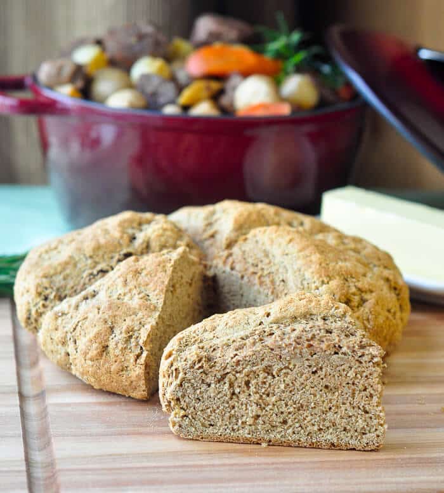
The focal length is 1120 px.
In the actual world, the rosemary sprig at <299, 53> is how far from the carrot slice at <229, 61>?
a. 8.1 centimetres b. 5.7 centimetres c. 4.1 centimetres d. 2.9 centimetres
b
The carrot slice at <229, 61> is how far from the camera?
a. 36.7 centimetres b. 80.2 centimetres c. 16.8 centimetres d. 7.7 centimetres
b
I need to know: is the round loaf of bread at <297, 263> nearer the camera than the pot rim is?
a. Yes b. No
a
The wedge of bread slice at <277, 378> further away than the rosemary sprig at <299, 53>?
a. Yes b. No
b
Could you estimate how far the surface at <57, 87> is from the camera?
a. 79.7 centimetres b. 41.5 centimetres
a
